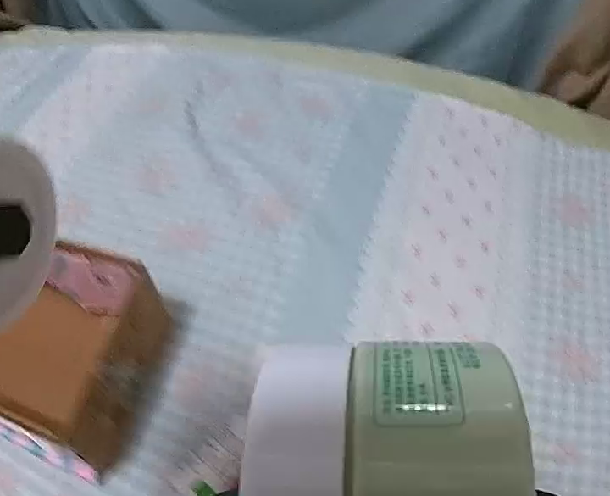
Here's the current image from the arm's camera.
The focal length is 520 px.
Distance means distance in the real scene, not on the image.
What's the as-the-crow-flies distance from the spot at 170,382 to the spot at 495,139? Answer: About 46.4 cm.
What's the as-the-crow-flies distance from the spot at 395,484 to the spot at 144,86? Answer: About 74.1 cm.
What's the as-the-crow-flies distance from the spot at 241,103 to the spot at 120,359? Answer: About 40.3 cm.
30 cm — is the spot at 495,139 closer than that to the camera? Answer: Nope.
